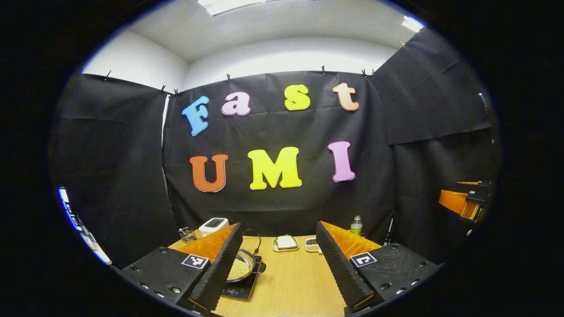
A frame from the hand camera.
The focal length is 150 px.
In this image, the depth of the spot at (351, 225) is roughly 61.1 cm.
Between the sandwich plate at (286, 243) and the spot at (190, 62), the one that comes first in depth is the sandwich plate at (286, 243).
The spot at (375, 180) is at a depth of 87.7 cm.
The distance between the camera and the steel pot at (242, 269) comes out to 43.3 cm.
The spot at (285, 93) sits 101.3 cm from the camera.
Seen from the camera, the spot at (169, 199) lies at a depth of 89.2 cm.
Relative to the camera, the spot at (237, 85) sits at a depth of 104.5 cm.
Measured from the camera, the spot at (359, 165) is 92.5 cm away.
